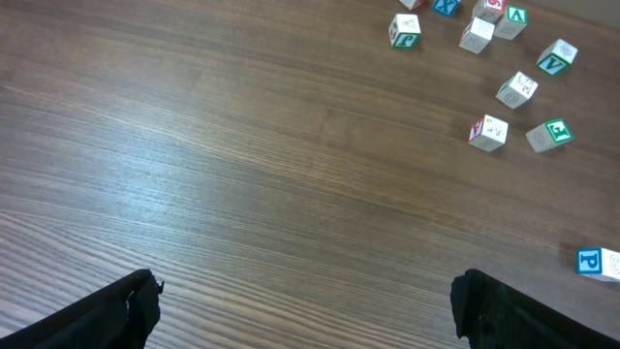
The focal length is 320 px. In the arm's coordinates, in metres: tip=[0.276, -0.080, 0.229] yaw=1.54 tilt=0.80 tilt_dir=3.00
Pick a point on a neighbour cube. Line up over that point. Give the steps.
Neighbour cube: at (552, 134)
Spot straight below the gripper: (281, 285)
Error right in the image ≈ 0.327 m
Error up in the image ≈ 0.180 m
Image right, in the arm's axes = (cos(yaw), sin(yaw)) = (cos(1.54), sin(1.54)) = (0.031, 1.000)
Image up, in the arm's axes = (-sin(yaw), cos(yaw)) = (-1.000, 0.031)
Move = error right * image right + error up * image up = 0.327 * (0.031, 1.000) + 0.180 * (-1.000, 0.031) = (-0.170, 0.333) m
Target = tip + move = (0.276, -0.080) + (-0.170, 0.333) = (0.106, 0.253) m
Distance to move = sqrt((-0.170)^2 + 0.333^2) = 0.374 m
Lined up before moving (within 0.02 m)? 0.374 >= 0.02, so no
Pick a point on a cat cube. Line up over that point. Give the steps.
Cat cube: at (405, 32)
Spot straight below the gripper: (281, 285)
Error right in the image ≈ 0.147 m
Error up in the image ≈ 0.317 m
Image right, in the arm's axes = (cos(yaw), sin(yaw)) = (cos(1.54), sin(1.54)) = (0.031, 1.000)
Image up, in the arm's axes = (-sin(yaw), cos(yaw)) = (-1.000, 0.031)
Move = error right * image right + error up * image up = 0.147 * (0.031, 1.000) + 0.317 * (-1.000, 0.031) = (-0.312, 0.157) m
Target = tip + move = (0.276, -0.080) + (-0.312, 0.157) = (-0.036, 0.077) m
Distance to move = sqrt((-0.312)^2 + 0.157^2) = 0.349 m
Lined up before moving (within 0.02 m)? 0.349 >= 0.02, so no
